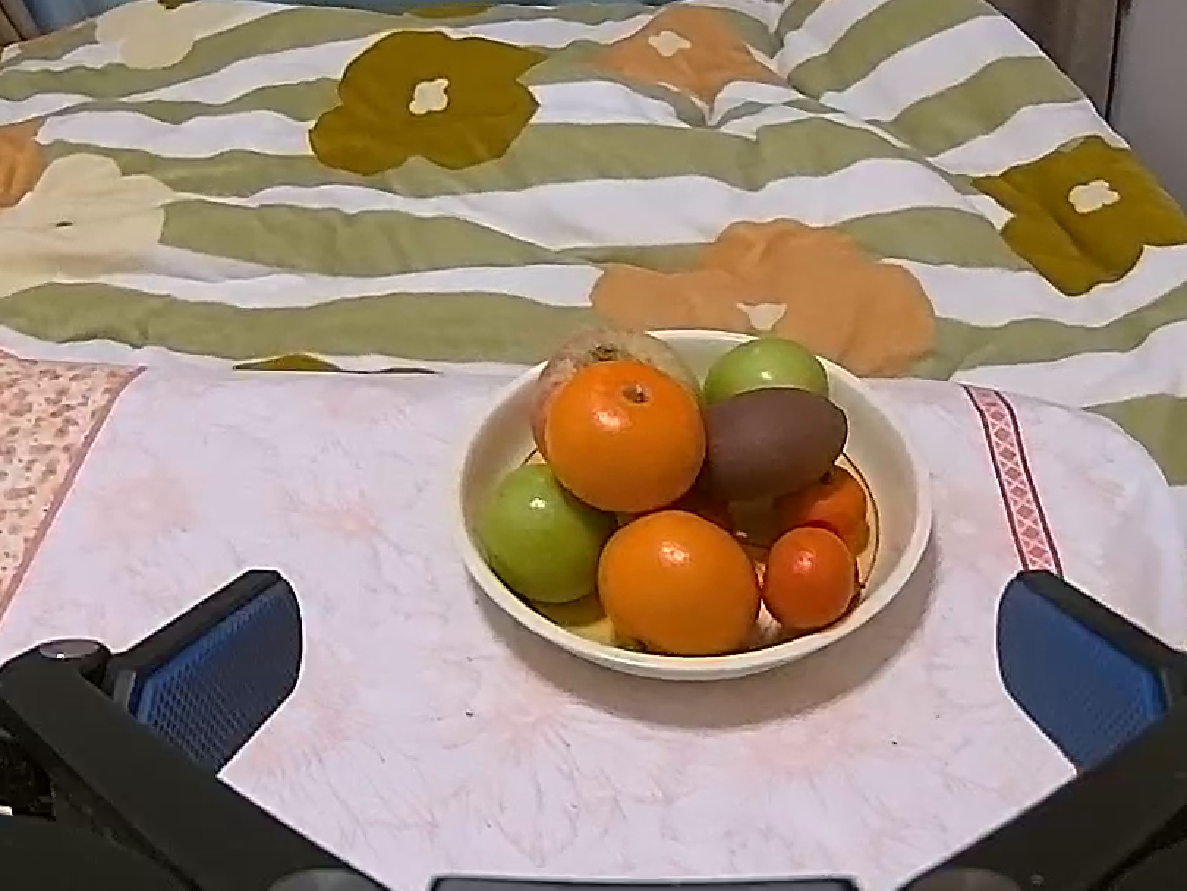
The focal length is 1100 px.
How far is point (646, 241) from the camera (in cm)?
98.1
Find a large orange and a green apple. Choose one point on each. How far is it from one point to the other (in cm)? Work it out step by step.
Large orange: at (620, 430), depth ≈ 39.2 cm
Green apple: at (538, 535), depth ≈ 40.6 cm
Difference in the image plane ≈ 5.2 cm
Depth difference = 40.6 - 39.2 = 1.4 cm
Straight-line distance = √(difference in the image plane² + depth difference²) = √(5.2² + 1.4²) = 5.4 cm
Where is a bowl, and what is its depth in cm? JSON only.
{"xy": [881, 456], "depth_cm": 47.7}
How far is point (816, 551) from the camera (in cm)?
38.6
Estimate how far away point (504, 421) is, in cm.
48.9
